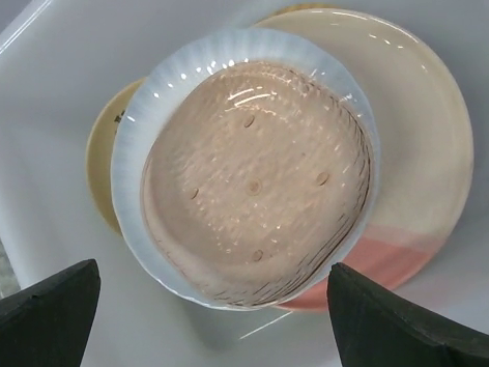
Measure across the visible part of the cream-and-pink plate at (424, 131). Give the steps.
True span ≈ 17.5 cm
Edge pixels: (340, 9), (432, 256)
Span in pixels = √((432 − 340)² + (256 − 9)²) = 264 px
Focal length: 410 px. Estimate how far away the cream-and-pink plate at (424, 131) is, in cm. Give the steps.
Distance = focal length × true span / span in pixels = 410 × 17.5 / 264 = 27.2 cm
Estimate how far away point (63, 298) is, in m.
0.119
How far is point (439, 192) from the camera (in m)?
0.255
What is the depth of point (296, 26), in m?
0.284
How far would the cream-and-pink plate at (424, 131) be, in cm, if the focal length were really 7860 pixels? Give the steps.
Distance = focal length × true span / span in pixels = 7860 × 17.5 / 264 = 521.0 cm
